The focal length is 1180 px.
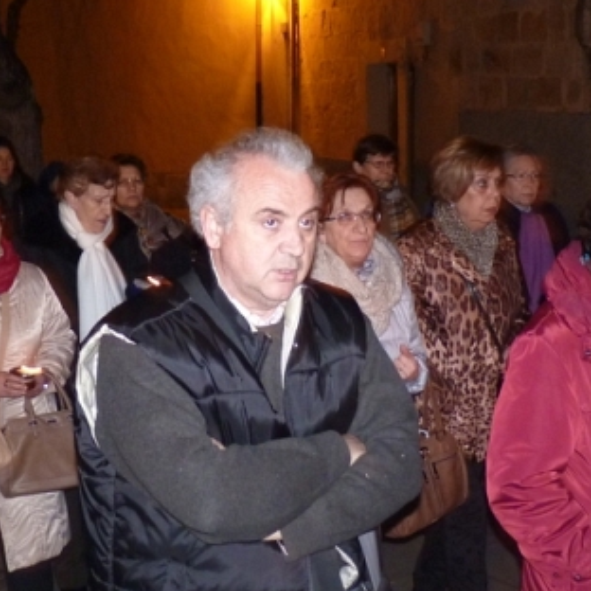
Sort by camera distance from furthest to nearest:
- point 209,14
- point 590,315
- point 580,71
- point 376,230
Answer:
point 209,14, point 580,71, point 376,230, point 590,315

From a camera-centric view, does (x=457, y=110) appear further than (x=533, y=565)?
Yes

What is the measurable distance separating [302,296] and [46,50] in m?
22.0

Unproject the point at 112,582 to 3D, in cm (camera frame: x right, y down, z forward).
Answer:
(-37, 58, 243)

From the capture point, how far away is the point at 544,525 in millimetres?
2913

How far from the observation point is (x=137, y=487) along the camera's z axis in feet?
7.81

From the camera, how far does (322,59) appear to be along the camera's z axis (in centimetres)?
1717

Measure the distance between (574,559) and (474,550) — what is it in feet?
5.12

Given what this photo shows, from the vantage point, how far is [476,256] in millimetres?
4433

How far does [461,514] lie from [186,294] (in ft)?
7.67

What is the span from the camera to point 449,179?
4377mm

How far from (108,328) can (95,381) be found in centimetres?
11

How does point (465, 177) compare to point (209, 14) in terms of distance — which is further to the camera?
point (209, 14)

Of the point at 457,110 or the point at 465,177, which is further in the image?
the point at 457,110

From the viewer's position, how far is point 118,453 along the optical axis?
7.74 feet

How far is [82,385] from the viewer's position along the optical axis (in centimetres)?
244

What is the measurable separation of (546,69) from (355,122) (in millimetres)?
5778

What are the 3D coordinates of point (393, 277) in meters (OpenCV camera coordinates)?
(0.36, -0.07, 4.33)

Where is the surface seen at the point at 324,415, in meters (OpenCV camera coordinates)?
(0.06, 0.25, 2.46)

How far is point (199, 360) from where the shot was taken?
2324mm

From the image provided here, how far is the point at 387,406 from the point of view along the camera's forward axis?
2566 millimetres

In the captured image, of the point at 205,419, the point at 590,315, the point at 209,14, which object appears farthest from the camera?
the point at 209,14

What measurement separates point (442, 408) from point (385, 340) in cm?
34
